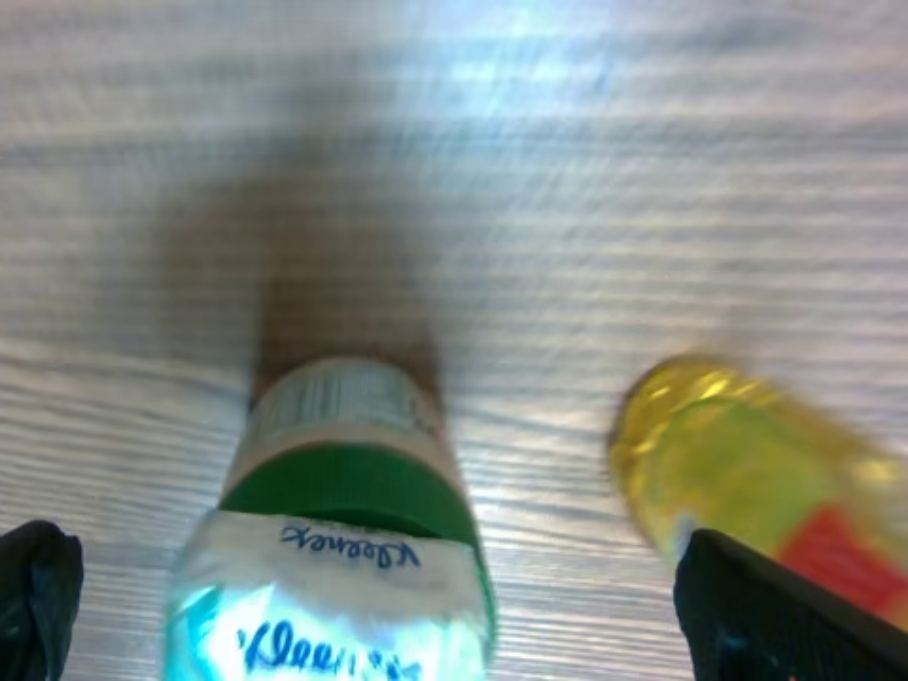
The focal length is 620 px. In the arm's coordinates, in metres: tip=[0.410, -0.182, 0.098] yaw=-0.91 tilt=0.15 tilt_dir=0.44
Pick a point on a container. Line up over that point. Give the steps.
Container: at (337, 511)
Where the gripper would land: (359, 447)
Offset right in the picture: about -0.004 m
Offset up in the picture: about -0.005 m
Picture right, in the arm's axes = (cos(yaw), sin(yaw)) = (cos(-0.91), sin(-0.91)) = (0.614, -0.790)
Picture up, in the arm's axes = (-sin(yaw), cos(yaw)) = (0.790, 0.614)
Move = offset right * picture right + offset up * picture up = -0.004 * (0.614, -0.790) + (-0.005) * (0.790, 0.614) = (-0.006, 0.000) m
New position = tip + move = (0.410, -0.182) + (-0.006, 0.000) = (0.404, -0.182) m
Distance to move = sqrt((-0.006)^2 + 0.000^2) = 0.006 m
Lined up before the move (within 0.02 m)? 0.006 < 0.02, so yes
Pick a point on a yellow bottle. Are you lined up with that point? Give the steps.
Yellow bottle: at (776, 502)
Where the gripper would land: (359, 447)
Offset right in the picture: about 0.097 m
Offset up in the picture: about -0.016 m
Picture right, in the arm's axes = (cos(yaw), sin(yaw)) = (cos(-0.91), sin(-0.91)) = (0.614, -0.790)
Picture up, in the arm's axes = (-sin(yaw), cos(yaw)) = (0.790, 0.614)
Move = offset right * picture right + offset up * picture up = 0.097 * (0.614, -0.790) + (-0.016) * (0.790, 0.614) = (0.047, -0.086) m
New position = tip + move = (0.410, -0.182) + (0.047, -0.086) = (0.457, -0.268) m
Distance to move = sqrt(0.047^2 + (-0.086)^2) = 0.098 m
Lined up (within 0.02 m)? 0.098 >= 0.02, so no
